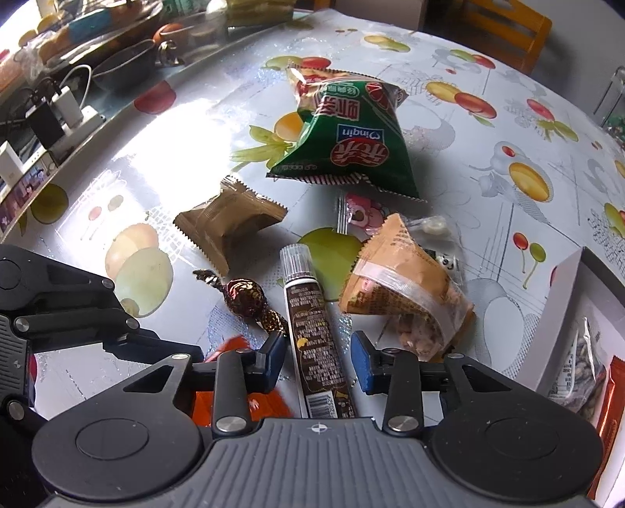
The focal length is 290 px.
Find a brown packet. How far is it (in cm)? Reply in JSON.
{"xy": [226, 222], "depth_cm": 17.7}
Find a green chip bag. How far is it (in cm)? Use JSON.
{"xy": [351, 141], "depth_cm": 17.6}
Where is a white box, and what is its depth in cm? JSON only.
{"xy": [563, 308], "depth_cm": 14.0}
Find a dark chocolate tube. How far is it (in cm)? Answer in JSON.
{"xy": [312, 344], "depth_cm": 15.6}
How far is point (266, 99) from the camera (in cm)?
29.2
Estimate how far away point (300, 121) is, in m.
0.27
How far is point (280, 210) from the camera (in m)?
0.20
